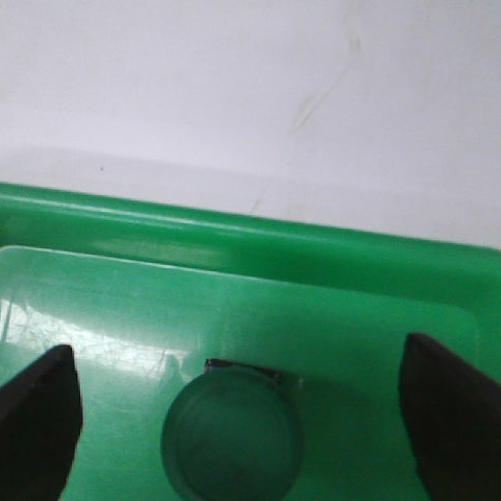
> Tell me the sideways offset of the green button relative to the end effector. Answer in millimetres. Leave out the unit. Use signs: + is left.
+3
> I'm the arm. In my wrist camera, how far is the green button above or below where I'm pointing? Answer in millimetres. Leave out the unit. Count up as positive.
-23
